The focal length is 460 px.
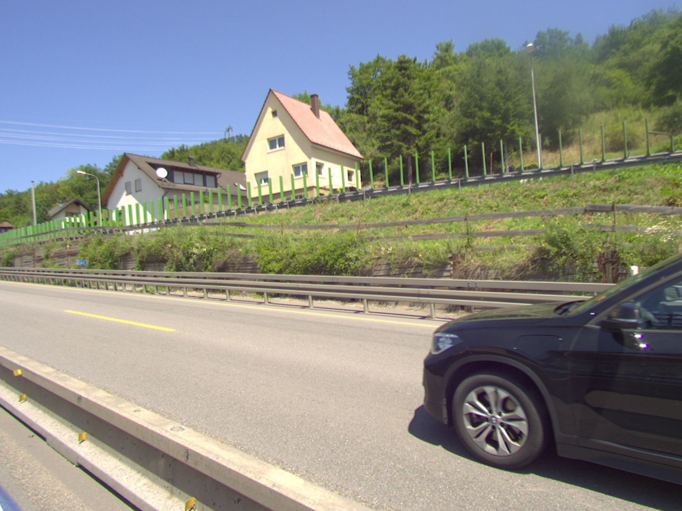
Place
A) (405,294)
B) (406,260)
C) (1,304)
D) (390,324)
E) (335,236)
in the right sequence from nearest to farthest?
(390,324)
(405,294)
(406,260)
(335,236)
(1,304)

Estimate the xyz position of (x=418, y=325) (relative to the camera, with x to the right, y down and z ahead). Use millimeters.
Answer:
(1628, 1429, 9573)

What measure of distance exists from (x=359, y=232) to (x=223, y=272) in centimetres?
676

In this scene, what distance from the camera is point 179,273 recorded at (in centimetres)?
2076

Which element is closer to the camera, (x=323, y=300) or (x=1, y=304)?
(x=323, y=300)

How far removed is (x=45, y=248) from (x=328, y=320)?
92.7ft

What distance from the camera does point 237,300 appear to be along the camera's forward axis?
16.1 m

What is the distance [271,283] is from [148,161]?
41178mm

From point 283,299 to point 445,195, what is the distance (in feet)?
23.6

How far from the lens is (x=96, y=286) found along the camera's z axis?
2263 centimetres

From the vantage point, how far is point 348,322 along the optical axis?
34.0 feet

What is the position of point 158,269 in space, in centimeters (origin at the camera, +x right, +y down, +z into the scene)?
(-862, 63, 2189)

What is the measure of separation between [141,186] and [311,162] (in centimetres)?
2200

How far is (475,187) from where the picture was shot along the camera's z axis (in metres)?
17.6

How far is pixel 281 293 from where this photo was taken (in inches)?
532

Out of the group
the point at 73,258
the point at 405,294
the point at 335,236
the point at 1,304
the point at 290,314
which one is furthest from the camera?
the point at 73,258

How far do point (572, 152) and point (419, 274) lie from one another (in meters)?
34.4

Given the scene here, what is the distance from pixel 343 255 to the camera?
575 inches

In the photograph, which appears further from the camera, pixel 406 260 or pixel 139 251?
pixel 139 251

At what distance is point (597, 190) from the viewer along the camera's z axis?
48.9ft

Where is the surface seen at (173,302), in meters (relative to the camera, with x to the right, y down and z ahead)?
(-5.76, 1.58, 15.94)

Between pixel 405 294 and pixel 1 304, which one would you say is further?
pixel 1 304

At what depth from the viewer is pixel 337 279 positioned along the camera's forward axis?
1242 centimetres
